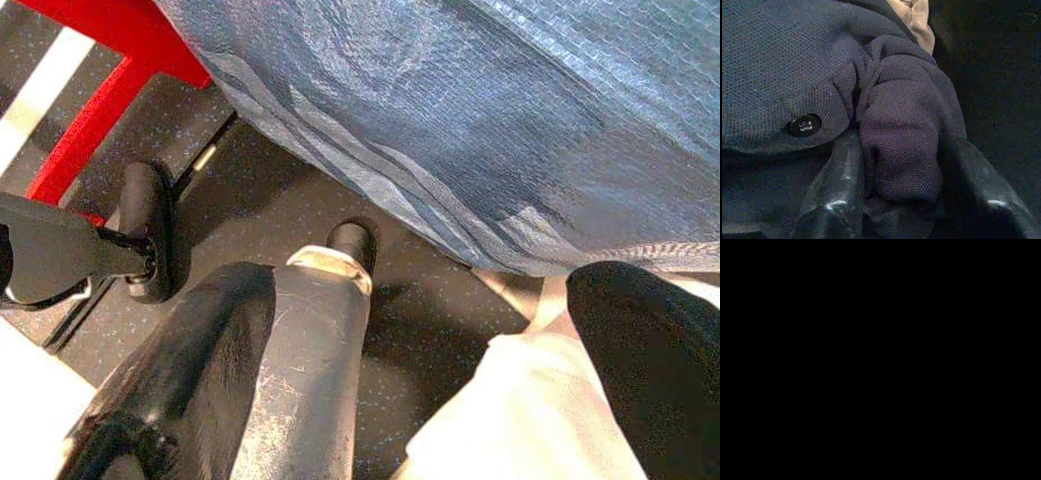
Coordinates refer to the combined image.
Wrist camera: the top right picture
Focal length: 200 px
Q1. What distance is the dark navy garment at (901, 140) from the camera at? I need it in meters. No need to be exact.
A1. roughly 0.07 meters

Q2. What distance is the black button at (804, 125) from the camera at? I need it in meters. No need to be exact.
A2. roughly 0.07 meters

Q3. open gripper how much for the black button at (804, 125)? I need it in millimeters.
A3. roughly 12 millimeters

